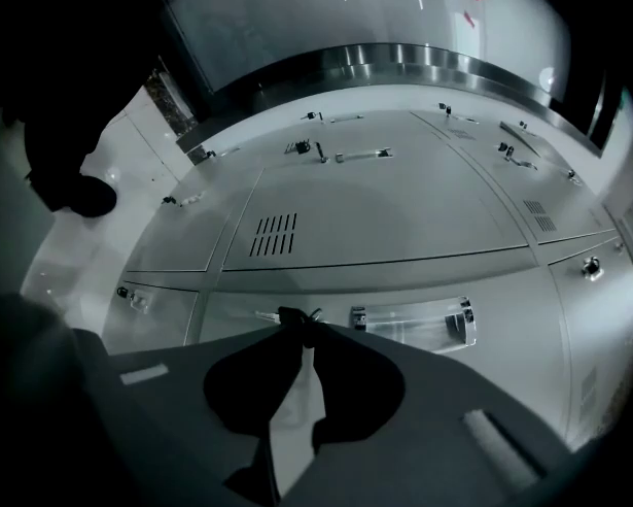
Distance of the surface at (244, 246) from the lens?
214 millimetres
Tell me which of the surface at (290, 155) and the surface at (422, 300) is more distant from the lens.
the surface at (290, 155)
Determine whether the surface at (320, 249) or the surface at (290, 211) is closer to the camera.
the surface at (320, 249)
